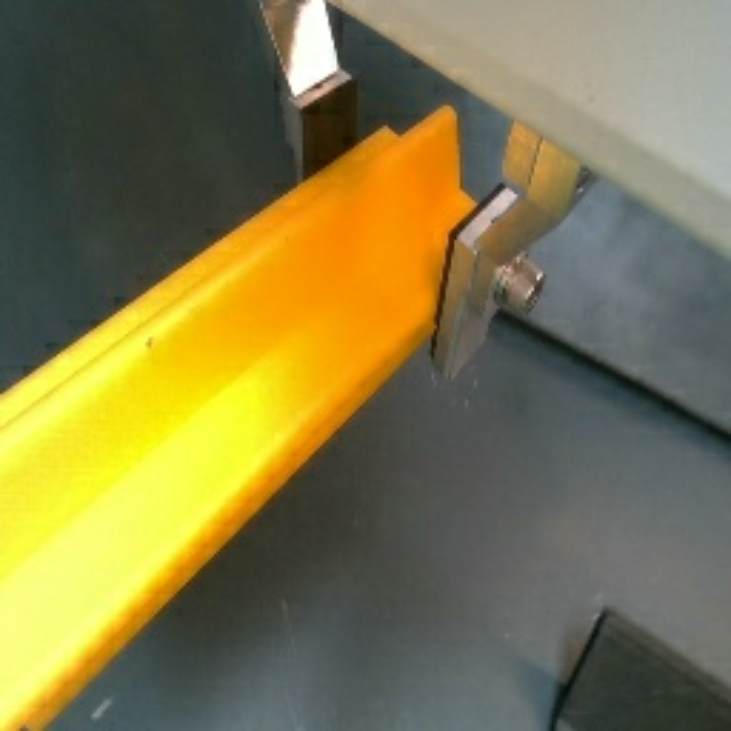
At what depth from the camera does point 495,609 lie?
0.205 m

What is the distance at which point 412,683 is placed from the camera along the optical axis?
18.9 centimetres

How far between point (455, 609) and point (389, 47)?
0.826 feet

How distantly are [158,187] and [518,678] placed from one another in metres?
0.245

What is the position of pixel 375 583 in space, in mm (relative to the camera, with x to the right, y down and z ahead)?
(9, 75, 207)

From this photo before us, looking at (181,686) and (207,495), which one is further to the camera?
(181,686)

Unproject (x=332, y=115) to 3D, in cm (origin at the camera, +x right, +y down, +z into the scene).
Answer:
(-0.8, -6.1, 14.2)

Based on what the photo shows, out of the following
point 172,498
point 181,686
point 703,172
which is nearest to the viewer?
point 703,172

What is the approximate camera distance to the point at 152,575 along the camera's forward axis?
4.09 inches

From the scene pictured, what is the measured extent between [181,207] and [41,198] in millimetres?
63

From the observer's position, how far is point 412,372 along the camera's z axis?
0.856 feet

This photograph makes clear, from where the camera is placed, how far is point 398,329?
0.439 feet

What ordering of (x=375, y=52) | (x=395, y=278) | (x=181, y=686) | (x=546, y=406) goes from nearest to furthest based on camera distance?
(x=395, y=278) < (x=181, y=686) < (x=546, y=406) < (x=375, y=52)

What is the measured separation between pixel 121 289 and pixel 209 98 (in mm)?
98

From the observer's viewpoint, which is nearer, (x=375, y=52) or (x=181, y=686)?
(x=181, y=686)

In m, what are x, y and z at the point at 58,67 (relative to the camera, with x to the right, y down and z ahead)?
(-0.134, -0.102, 0.199)

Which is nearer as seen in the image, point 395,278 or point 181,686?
point 395,278

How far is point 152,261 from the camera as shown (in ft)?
0.740

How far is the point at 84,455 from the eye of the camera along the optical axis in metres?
0.104

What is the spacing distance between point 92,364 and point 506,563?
18.8cm

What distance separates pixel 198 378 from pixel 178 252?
140 millimetres

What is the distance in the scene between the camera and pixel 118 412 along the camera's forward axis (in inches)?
4.17

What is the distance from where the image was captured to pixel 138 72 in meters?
0.223
